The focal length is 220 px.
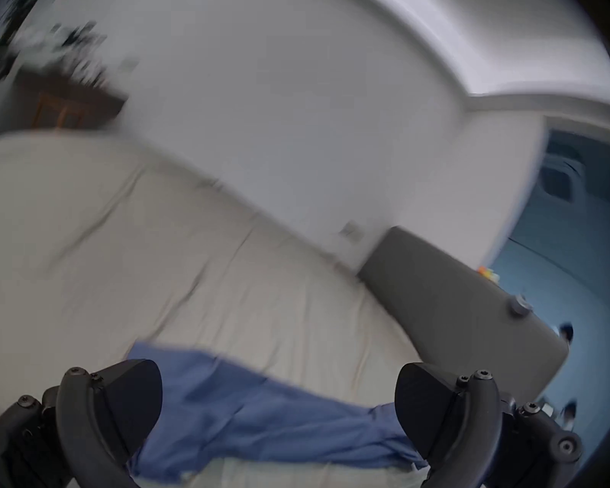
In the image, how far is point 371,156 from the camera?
4.841 feet

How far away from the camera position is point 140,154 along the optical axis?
0.954 m

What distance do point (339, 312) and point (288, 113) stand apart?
1239 mm

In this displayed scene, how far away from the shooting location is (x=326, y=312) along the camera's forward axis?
0.775m

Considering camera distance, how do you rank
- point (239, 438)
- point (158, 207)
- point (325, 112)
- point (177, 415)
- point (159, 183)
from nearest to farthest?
point (177, 415) < point (239, 438) < point (158, 207) < point (159, 183) < point (325, 112)

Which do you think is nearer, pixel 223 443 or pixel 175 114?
pixel 223 443

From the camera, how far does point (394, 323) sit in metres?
1.154

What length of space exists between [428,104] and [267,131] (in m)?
1.337

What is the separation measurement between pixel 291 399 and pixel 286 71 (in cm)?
166.1

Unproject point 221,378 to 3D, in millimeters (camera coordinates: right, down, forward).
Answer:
(-124, 208, 274)

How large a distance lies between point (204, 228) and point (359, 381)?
0.704 m

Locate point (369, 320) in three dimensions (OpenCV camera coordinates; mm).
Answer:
(323, 371, 995)

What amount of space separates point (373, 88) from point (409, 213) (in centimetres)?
101.8

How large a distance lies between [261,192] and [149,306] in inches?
47.81

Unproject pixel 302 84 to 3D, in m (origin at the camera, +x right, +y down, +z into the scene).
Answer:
(0.015, -1.075, 1.215)

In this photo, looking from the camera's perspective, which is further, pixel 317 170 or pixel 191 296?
pixel 317 170

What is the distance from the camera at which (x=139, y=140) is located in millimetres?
1107

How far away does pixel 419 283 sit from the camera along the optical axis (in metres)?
1.139

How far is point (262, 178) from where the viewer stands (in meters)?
1.394

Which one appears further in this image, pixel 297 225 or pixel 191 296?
pixel 297 225

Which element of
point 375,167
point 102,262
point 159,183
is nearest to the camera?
point 102,262

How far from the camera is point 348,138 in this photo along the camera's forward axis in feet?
4.608

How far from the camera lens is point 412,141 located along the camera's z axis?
4.859 feet
